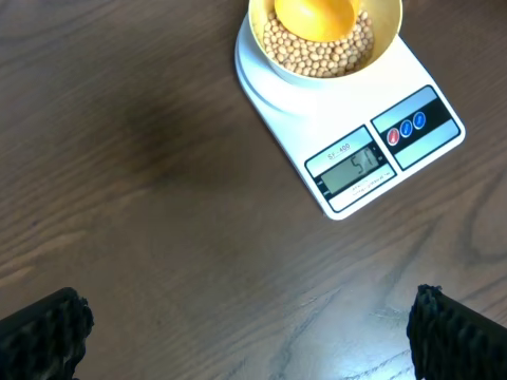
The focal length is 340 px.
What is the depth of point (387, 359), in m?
0.298
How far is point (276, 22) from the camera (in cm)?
30.2
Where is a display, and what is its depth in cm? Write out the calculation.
Pixel: (353, 168)
Opposite edges: (326, 185), (374, 154)
Size in pixels = √((374 − 326)² + (185 − 154)²) = 57 px
True size ≈ 5.3 cm
Depth = focal length × true size / size in pixels = 340 × 5.3 / 57 = 31.6 cm
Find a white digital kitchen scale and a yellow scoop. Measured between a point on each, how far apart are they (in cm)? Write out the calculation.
White digital kitchen scale: at (360, 132), depth ≈ 31.2 cm
Yellow scoop: at (318, 20), depth ≈ 28.7 cm
Gap across the image ≈ 10.0 cm
Depth gap = 31.2 − 28.7 = 2.5 cm
Distance = √(gap across the image² + depth gap²) = √(10.0² + 2.5²) = 10.3 cm
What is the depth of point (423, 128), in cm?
31.4
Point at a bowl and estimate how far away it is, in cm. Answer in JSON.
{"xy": [387, 24], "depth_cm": 28.0}
